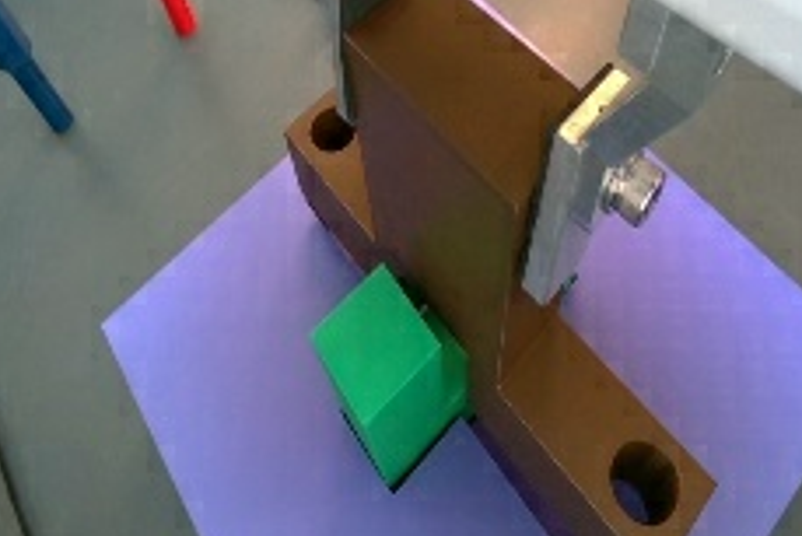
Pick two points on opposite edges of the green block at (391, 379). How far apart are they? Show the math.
Real size: about 5.9 cm
Edge pixels: (328, 316), (442, 430)
Size in the image = sqrt((442 - 328)^2 + (430 - 316)^2) = 161 px
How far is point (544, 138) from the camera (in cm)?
12.9
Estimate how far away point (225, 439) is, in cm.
22.0
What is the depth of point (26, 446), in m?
0.285
